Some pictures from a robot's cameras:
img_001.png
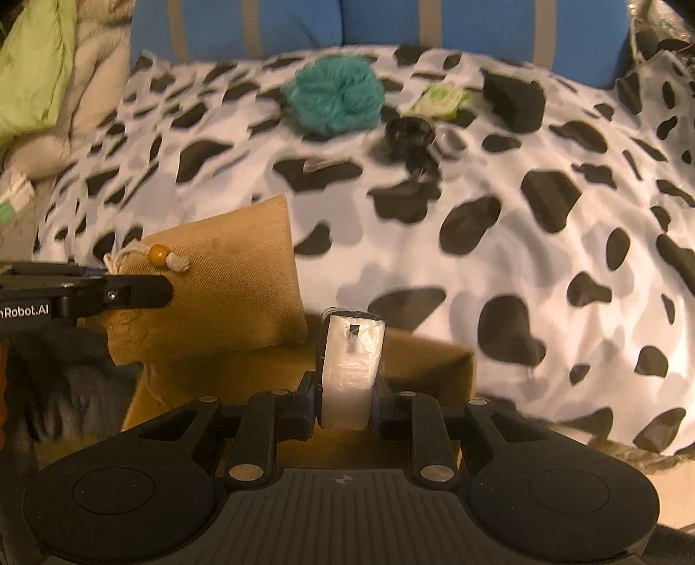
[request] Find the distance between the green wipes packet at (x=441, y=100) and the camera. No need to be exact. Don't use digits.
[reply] Thirty-seven centimetres.
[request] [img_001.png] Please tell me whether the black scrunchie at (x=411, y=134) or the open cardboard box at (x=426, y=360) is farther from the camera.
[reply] The black scrunchie.
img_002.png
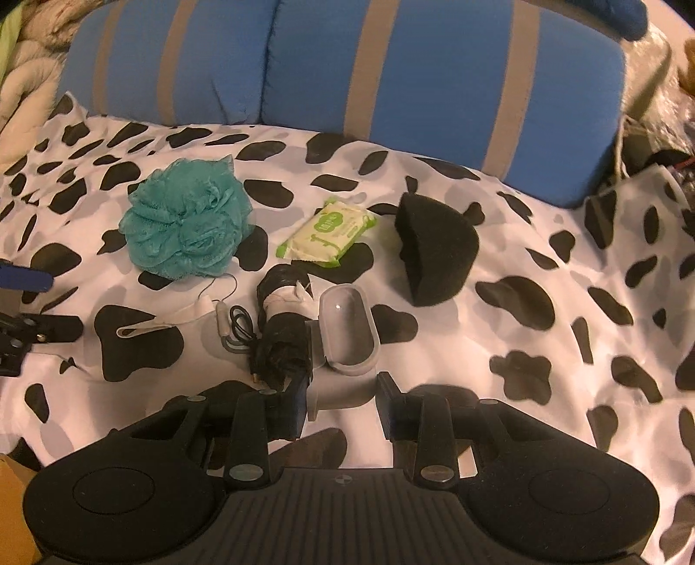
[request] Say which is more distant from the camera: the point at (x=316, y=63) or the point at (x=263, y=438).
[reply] The point at (x=316, y=63).
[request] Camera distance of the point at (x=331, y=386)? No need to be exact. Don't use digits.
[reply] Thirteen centimetres.
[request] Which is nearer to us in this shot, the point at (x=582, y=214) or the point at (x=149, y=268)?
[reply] The point at (x=149, y=268).
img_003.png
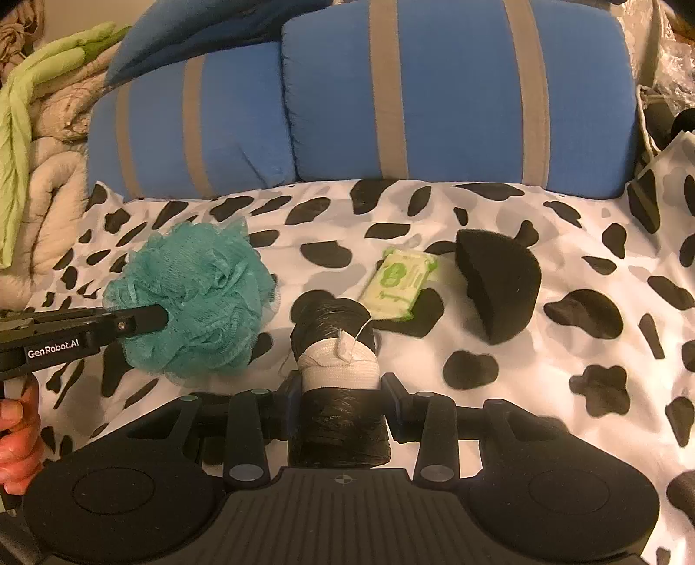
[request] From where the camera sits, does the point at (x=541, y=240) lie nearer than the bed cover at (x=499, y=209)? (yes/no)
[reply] Yes.
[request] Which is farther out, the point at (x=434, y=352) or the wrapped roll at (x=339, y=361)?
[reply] The point at (x=434, y=352).
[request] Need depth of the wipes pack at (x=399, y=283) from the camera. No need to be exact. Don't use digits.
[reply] Thirty-three centimetres.
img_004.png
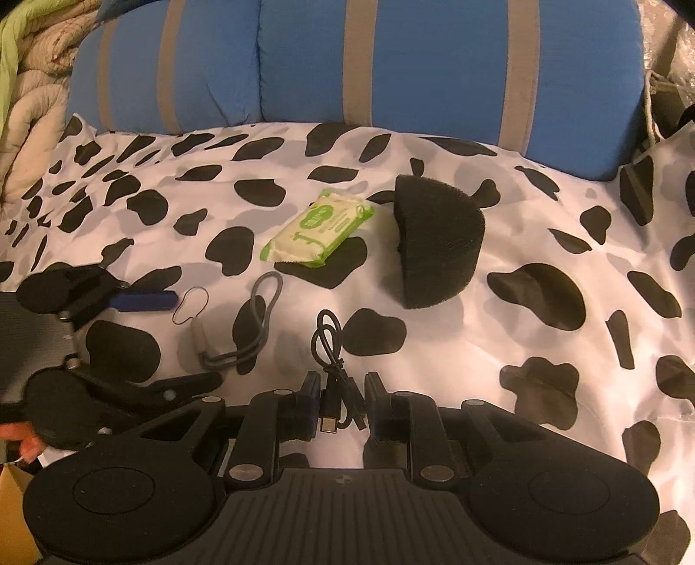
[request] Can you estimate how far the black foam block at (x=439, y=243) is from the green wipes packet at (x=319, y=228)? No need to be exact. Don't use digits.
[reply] Twelve centimetres.
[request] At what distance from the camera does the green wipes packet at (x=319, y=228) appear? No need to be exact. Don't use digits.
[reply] Twenty-nine centimetres.
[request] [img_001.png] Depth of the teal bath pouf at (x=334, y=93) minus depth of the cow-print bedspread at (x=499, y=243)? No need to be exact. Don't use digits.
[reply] Eight centimetres.
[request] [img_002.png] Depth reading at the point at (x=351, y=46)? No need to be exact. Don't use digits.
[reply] Thirty-eight centimetres.
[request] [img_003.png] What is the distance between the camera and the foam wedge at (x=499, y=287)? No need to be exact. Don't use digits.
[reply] Twenty-five centimetres.
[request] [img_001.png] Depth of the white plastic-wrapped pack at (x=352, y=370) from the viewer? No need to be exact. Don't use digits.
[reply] Twelve centimetres.
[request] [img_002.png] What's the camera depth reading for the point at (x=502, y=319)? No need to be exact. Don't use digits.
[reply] Twenty-eight centimetres.
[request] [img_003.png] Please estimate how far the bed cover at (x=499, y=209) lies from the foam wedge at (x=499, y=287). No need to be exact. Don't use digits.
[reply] Seventeen centimetres.
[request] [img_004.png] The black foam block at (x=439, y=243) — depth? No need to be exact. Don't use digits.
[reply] Twenty-one centimetres.
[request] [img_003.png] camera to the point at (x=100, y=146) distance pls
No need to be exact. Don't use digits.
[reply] Fifty-eight centimetres.
